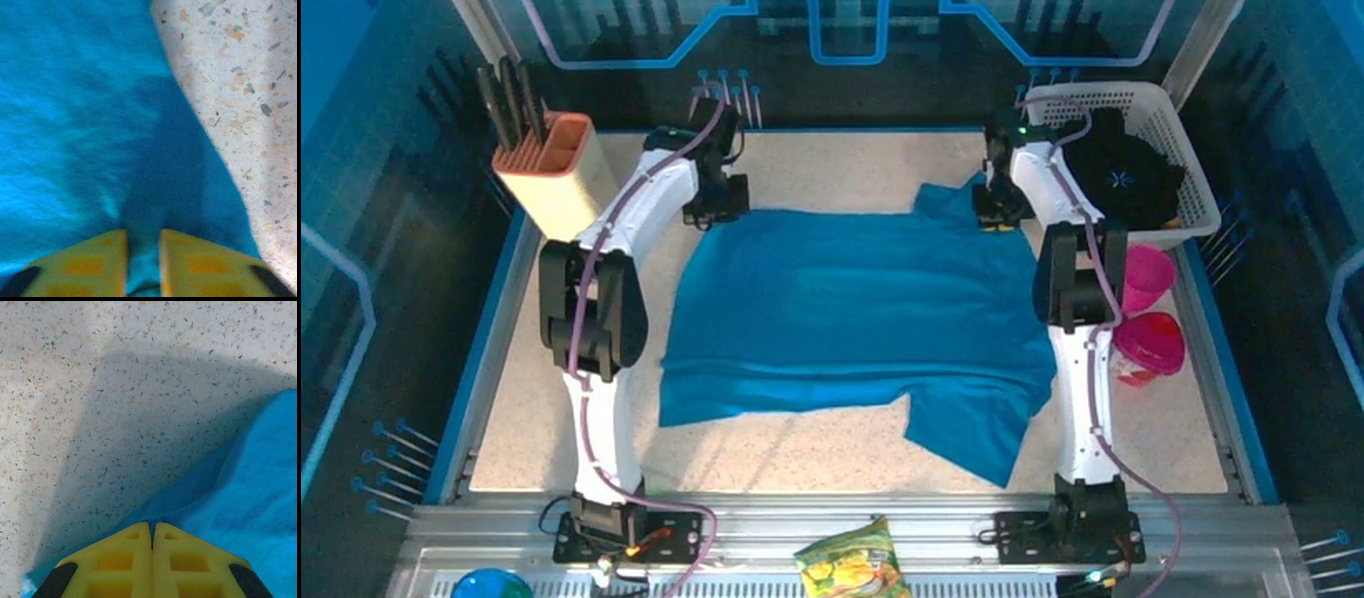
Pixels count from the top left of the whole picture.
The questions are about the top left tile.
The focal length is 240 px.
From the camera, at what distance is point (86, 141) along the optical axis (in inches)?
3.11

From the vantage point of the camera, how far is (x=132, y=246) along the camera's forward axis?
90 mm

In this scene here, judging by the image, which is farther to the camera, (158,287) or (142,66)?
(158,287)

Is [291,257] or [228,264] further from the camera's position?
[291,257]

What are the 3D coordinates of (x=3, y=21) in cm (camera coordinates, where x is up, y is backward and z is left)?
(3.6, -6.7, 4.1)

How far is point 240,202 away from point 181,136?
0.036 meters

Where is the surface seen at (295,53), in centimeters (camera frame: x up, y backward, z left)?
(3.1, -8.0, -4.8)

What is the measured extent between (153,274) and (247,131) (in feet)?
0.215

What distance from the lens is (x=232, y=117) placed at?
84mm

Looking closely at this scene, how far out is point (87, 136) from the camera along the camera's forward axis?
7.9 cm

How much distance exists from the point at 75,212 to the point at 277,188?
0.248ft

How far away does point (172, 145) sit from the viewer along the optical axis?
0.082 meters

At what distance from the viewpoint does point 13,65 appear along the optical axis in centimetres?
7.1

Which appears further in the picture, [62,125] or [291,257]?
[291,257]

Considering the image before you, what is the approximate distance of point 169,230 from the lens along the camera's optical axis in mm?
87

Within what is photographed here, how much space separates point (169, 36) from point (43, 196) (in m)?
0.067

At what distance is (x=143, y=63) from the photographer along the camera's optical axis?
7.4 cm
